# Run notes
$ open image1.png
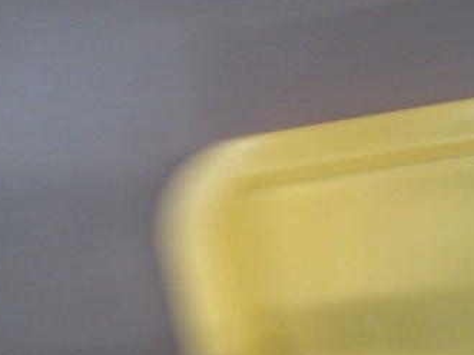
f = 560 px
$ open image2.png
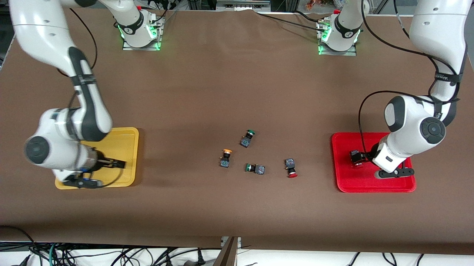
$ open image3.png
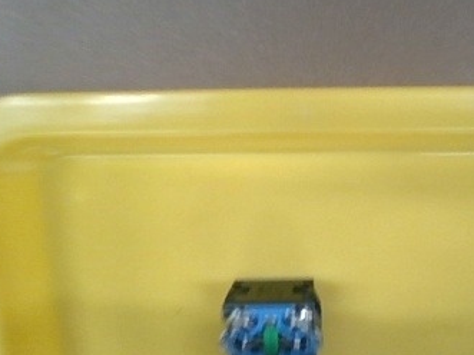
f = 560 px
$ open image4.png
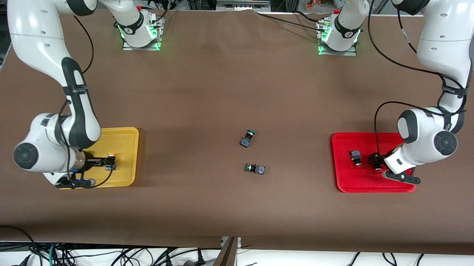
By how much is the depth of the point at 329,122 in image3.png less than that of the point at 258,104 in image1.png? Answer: 54 mm
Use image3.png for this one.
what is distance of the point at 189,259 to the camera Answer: 225 mm
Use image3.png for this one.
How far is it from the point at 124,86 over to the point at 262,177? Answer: 62 mm
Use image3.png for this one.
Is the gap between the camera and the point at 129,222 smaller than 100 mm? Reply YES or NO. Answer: NO
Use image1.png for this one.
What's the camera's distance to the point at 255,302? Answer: 238 mm
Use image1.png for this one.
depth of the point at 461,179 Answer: 226 mm
